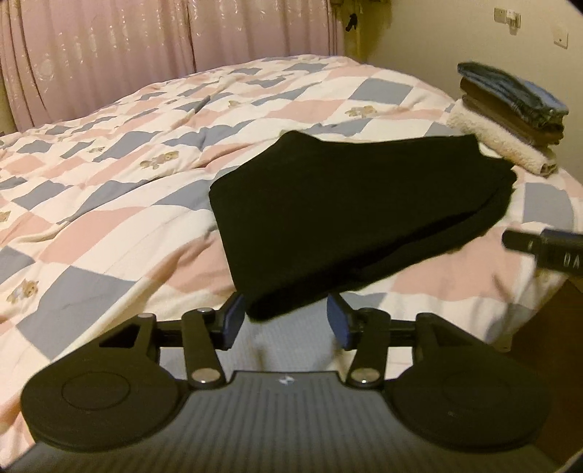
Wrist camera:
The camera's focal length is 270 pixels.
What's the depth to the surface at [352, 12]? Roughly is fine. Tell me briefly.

1529 mm, roughly.

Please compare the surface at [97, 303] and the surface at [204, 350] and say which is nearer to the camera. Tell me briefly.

The surface at [204, 350] is the nearer one.

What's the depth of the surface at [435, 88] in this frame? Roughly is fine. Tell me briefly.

698 mm.

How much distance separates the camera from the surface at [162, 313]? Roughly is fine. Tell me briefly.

About 229 mm from the camera.

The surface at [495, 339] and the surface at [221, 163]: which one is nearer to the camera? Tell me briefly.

Going with the surface at [495, 339].

